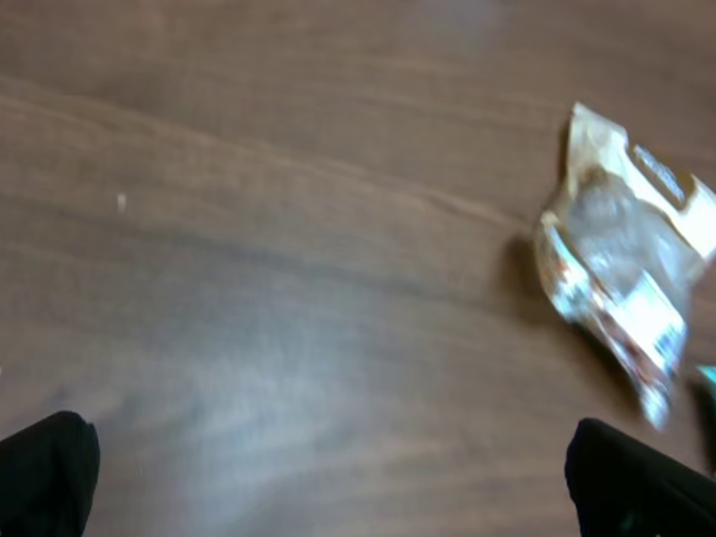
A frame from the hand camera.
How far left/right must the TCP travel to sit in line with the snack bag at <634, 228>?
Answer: Right: 206mm
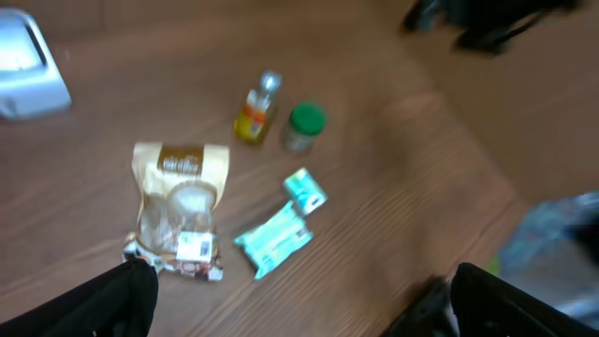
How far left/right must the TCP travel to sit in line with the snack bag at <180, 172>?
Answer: Left: 195mm
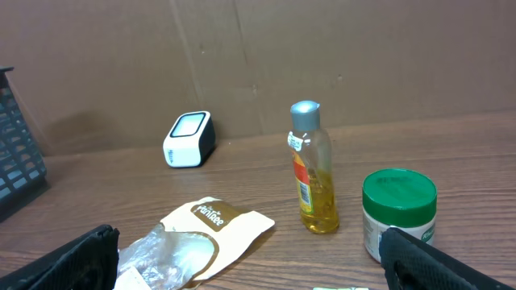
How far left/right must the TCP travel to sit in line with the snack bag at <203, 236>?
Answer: Left: 70mm
